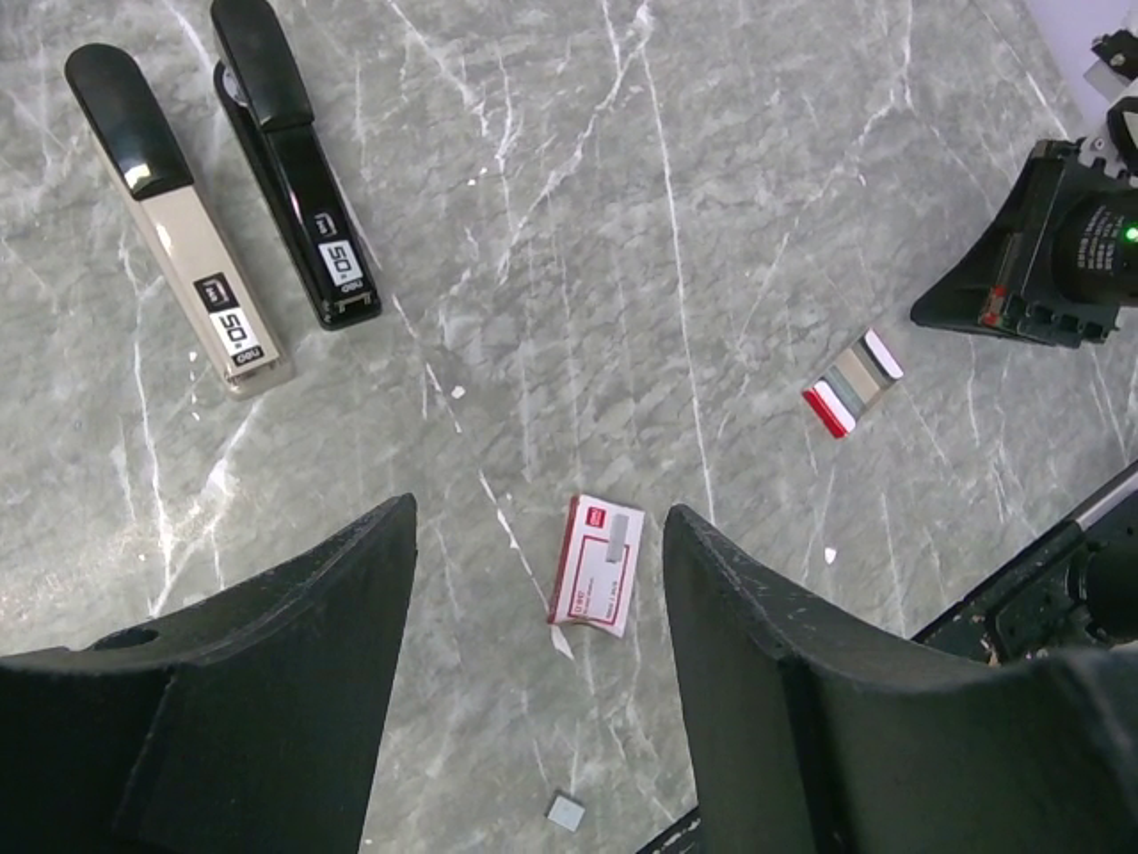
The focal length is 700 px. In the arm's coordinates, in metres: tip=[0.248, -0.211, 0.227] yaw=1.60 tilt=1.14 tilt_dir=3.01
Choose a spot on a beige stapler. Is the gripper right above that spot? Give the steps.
Beige stapler: pixel (178, 214)
Going straight down, the gripper lands at: (413, 559)
Gap right in the image ≈ -0.114 m
Gap up in the image ≈ 0.138 m
Image right, in the arm's axes = (cos(yaw), sin(yaw)) = (cos(1.60), sin(1.60)) = (-0.029, 1.000)
Image up, in the arm's axes = (-sin(yaw), cos(yaw)) = (-1.000, -0.029)
Move = gap right · image right + gap up · image up = -0.114 · (-0.029, 1.000) + 0.138 · (-1.000, -0.029) = (-0.135, -0.118) m
New position = tip + move = (0.248, -0.211) + (-0.135, -0.118) = (0.113, -0.329) m
Length of the move = √((-0.135)² + (-0.118)²) = 0.179 m
Lined up (within 0.02 m)? 0.179 ≥ 0.02, so no
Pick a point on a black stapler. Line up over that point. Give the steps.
Black stapler: pixel (294, 169)
Going straight down, the gripper lands at: (413, 559)
Gap right in the image ≈ -0.070 m
Gap up in the image ≈ 0.170 m
Image right, in the arm's axes = (cos(yaw), sin(yaw)) = (cos(1.60), sin(1.60)) = (-0.029, 1.000)
Image up, in the arm's axes = (-sin(yaw), cos(yaw)) = (-1.000, -0.029)
Move = gap right · image right + gap up · image up = -0.070 · (-0.029, 1.000) + 0.170 · (-1.000, -0.029) = (-0.168, -0.075) m
New position = tip + move = (0.248, -0.211) + (-0.168, -0.075) = (0.080, -0.286) m
Length of the move = √((-0.168)² + (-0.075)²) = 0.184 m
Lined up to begin with (within 0.02 m)? 0.184 ≥ 0.02, so no
